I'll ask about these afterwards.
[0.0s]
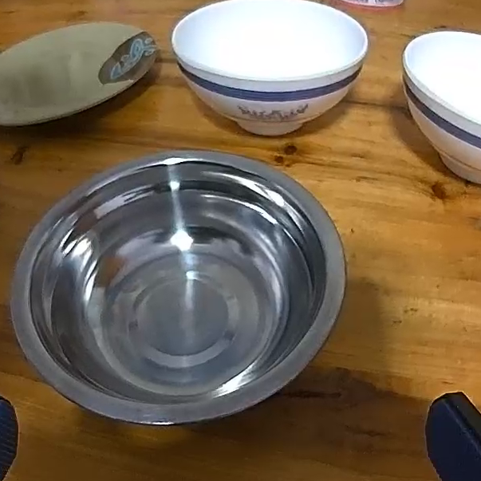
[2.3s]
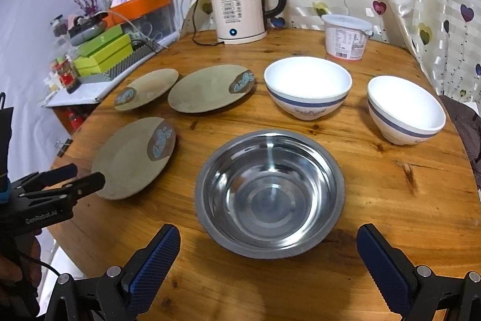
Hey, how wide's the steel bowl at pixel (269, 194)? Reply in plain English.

Width-wise, the steel bowl at pixel (269, 194) comes in at 0.13 metres.

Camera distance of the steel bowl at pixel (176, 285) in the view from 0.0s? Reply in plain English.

Along the camera's viewing axis, the steel bowl at pixel (176, 285) in the view from 0.0s is 0.22 metres out.

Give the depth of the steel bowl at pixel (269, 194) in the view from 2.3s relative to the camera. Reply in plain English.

The steel bowl at pixel (269, 194) in the view from 2.3s appears at a camera distance of 0.21 metres.

